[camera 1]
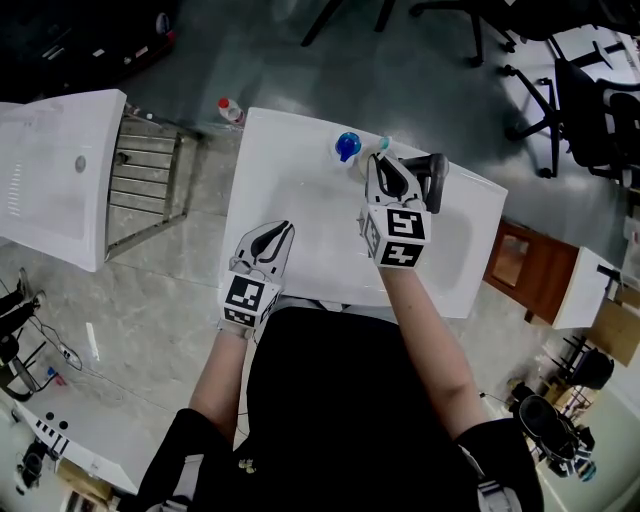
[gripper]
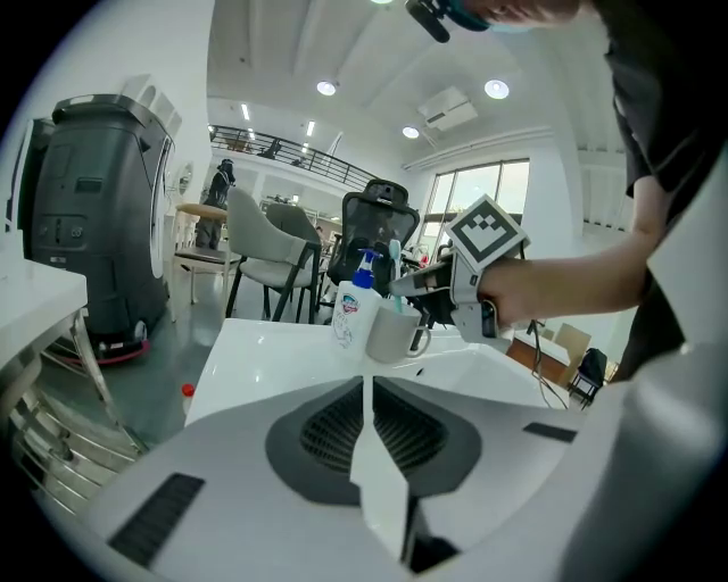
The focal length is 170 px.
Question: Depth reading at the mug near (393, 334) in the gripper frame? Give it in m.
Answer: approx. 0.264 metres

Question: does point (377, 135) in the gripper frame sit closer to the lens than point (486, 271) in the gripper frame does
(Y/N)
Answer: N

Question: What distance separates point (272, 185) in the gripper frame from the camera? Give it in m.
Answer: approx. 4.589 metres

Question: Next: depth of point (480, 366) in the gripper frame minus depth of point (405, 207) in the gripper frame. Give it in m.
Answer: approx. -0.608 metres

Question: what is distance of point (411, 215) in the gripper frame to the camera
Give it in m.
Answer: approx. 1.048 metres

